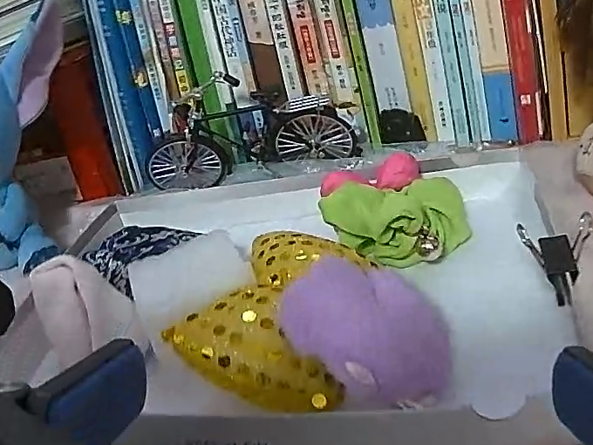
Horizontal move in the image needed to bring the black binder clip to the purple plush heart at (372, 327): left.
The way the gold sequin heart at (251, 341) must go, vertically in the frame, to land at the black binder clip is up.
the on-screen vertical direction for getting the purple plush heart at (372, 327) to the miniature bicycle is up
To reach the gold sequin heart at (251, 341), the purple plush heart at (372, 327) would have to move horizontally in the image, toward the left.
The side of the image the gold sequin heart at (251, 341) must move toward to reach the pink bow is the right.
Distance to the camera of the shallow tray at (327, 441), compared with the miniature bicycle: closer.
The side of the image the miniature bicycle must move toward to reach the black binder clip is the right.
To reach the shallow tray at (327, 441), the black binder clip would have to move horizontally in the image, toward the left.
